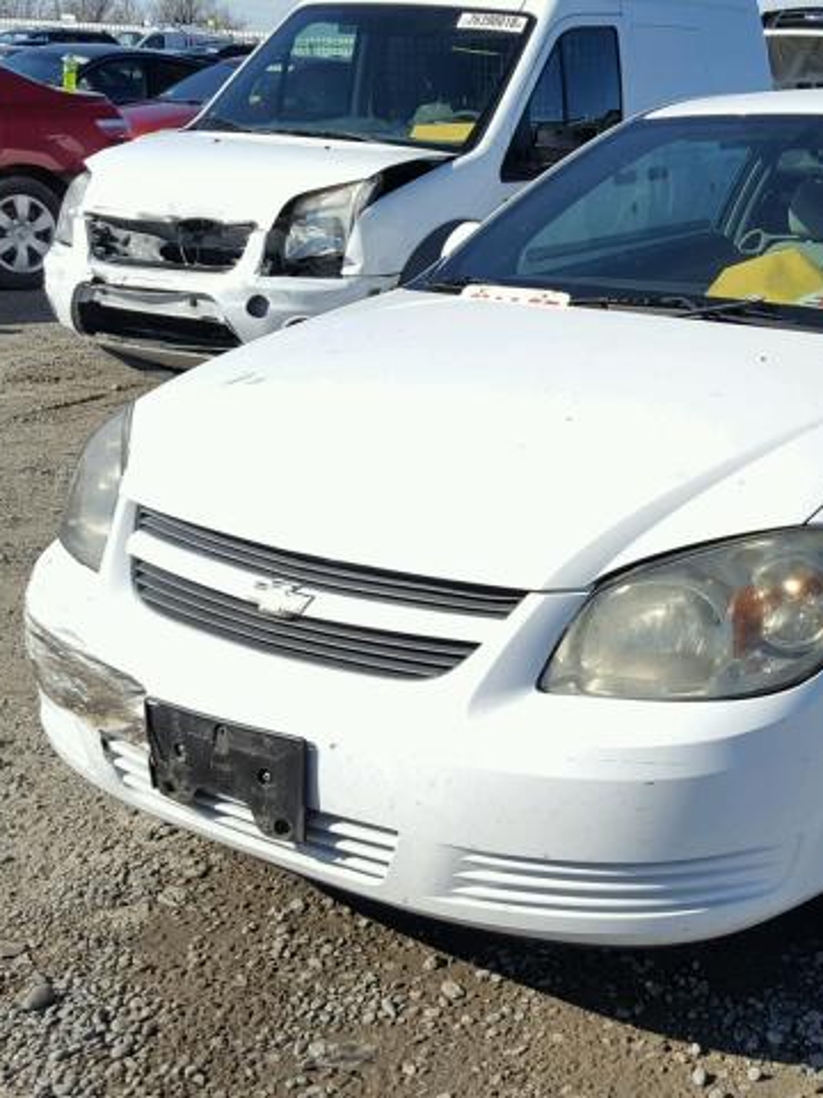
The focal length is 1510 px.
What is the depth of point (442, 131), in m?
6.438
